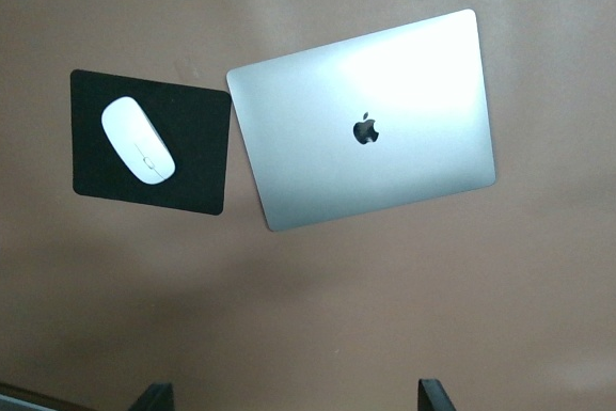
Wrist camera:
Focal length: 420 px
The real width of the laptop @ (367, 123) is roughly 21.0 centimetres.
